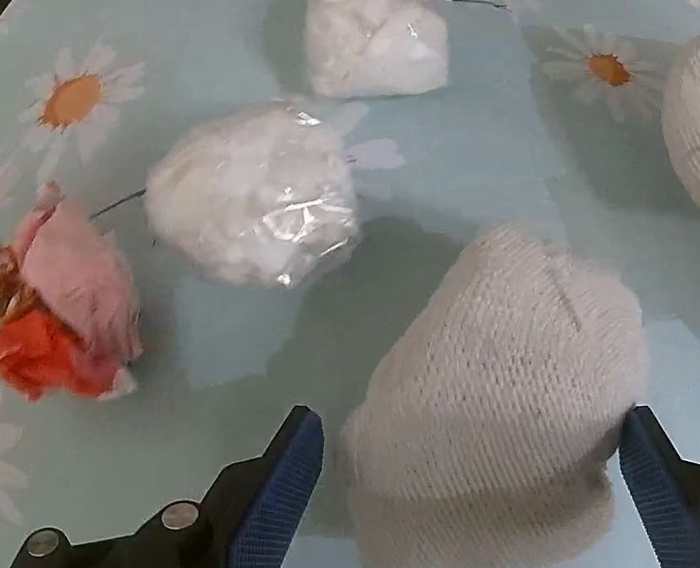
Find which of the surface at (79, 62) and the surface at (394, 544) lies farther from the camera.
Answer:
surface at (79, 62)
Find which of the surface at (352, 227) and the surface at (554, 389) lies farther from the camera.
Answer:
surface at (352, 227)
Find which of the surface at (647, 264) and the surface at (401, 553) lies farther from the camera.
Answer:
surface at (647, 264)
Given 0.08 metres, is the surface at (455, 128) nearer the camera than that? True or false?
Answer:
false
